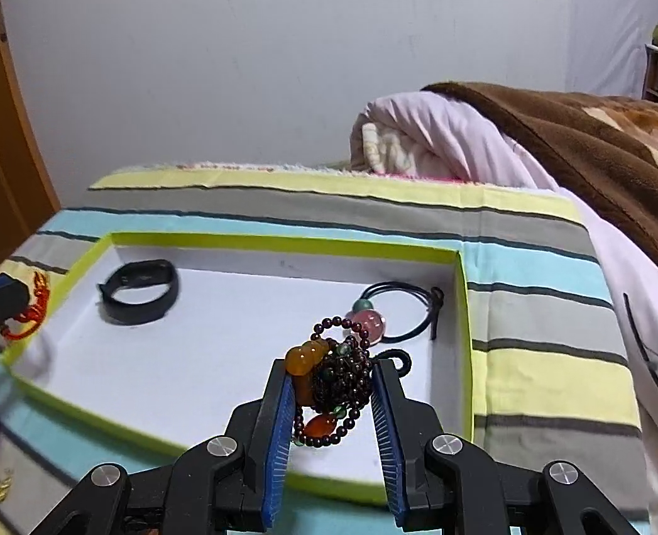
Q1. Quick one: depth of the spot at pixel (217, 338) in cm? Roughly is fine.
A1. 23 centimeters

Q2. The spot at pixel (521, 166) is how far from the camera in cm? Roughly is fine.
A2. 44 centimeters

Q3. Tell me how far into the scene the spot at pixel (251, 280) sits, measured from the camera. In cm, please. Roughly is fine.
A3. 27 centimeters

